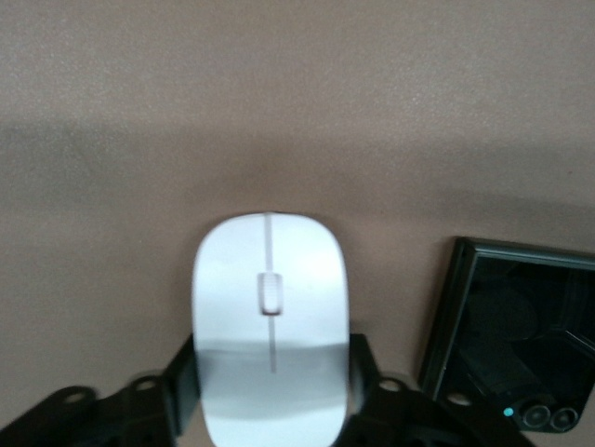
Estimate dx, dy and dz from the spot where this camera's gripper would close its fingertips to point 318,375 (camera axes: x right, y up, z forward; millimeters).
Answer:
(17, 7, -30)

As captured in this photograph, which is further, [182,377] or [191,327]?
[191,327]

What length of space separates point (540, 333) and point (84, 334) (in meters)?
0.192

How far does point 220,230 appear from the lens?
0.130 meters

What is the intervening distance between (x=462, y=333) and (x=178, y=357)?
4.52 inches

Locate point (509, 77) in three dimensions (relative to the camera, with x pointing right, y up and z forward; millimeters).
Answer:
(78, 56, 134)

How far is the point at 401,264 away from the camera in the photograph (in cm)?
14.9

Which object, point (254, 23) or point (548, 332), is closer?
point (254, 23)

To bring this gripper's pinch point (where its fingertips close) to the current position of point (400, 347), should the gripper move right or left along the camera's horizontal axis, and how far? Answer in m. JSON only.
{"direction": "right", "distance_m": 0.055}

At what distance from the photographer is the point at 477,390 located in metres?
0.157

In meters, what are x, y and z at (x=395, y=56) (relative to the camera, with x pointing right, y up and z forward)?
(0.034, 0.062, 0.129)

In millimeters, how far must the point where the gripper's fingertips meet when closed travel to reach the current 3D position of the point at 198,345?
46

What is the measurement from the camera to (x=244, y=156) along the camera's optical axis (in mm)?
135

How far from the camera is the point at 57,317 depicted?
0.146 metres

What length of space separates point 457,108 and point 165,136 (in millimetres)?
110

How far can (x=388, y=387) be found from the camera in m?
0.114

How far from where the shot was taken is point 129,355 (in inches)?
5.97

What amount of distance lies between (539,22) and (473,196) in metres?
0.066

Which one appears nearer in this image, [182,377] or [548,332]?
[182,377]

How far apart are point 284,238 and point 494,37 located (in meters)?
0.105

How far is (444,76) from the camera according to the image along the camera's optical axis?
0.132 metres

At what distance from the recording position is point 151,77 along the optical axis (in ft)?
0.413

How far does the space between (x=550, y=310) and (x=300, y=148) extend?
12.4cm

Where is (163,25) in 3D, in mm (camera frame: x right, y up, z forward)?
(-47, 69, 122)
